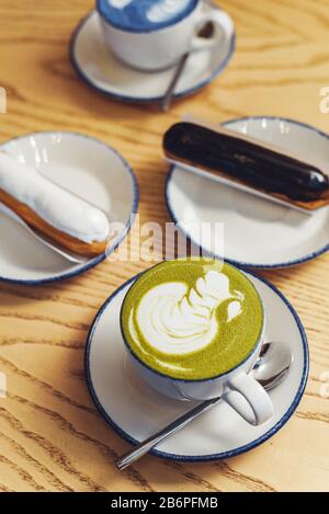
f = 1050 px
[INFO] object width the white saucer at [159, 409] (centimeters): 15
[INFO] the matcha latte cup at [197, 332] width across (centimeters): 9
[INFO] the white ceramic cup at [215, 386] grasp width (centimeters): 9
